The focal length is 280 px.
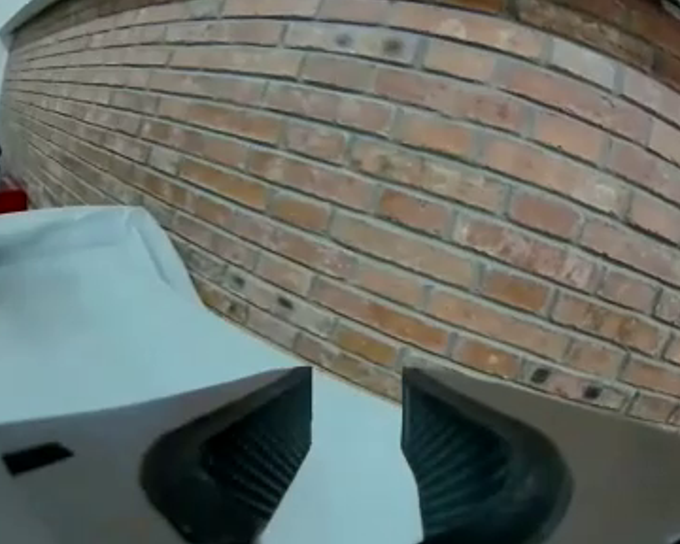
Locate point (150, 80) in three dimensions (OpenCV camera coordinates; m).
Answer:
(-0.464, -0.434, 0.517)

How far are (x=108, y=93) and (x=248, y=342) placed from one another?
80.7cm

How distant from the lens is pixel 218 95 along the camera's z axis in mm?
461

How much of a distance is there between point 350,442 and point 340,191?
340 millimetres

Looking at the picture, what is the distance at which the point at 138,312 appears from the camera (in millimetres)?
372

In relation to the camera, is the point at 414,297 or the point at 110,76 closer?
the point at 414,297

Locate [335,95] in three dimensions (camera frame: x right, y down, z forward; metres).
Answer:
(-0.010, -0.273, 0.389)

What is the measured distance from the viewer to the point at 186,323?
1.267ft

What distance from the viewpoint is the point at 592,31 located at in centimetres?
22.9

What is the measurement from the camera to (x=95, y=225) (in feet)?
1.526

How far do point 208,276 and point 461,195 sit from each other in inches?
19.78

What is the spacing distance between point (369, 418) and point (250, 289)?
0.321 meters

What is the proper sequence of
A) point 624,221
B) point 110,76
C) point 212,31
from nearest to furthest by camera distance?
point 624,221
point 212,31
point 110,76

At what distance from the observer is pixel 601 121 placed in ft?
0.881

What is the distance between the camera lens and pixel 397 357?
1.539ft

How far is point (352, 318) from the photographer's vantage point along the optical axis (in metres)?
0.478

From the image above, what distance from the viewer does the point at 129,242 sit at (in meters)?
0.514

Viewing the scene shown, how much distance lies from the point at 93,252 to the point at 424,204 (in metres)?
0.590

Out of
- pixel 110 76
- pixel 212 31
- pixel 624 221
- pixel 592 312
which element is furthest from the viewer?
pixel 110 76

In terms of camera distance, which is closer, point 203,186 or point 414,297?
point 414,297

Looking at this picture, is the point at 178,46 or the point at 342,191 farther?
the point at 178,46

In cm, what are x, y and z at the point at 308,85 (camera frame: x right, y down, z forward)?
(-5.5, -30.0, 40.2)

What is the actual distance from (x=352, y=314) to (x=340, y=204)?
0.181 m
